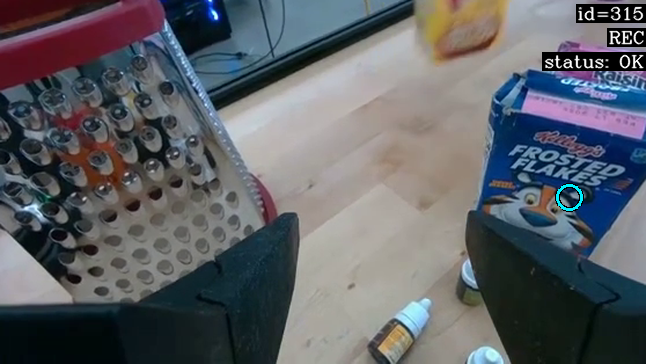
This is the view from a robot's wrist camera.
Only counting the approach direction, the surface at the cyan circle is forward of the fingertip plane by 94 millimeters.
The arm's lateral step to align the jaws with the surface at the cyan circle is 116 millimeters to the right.
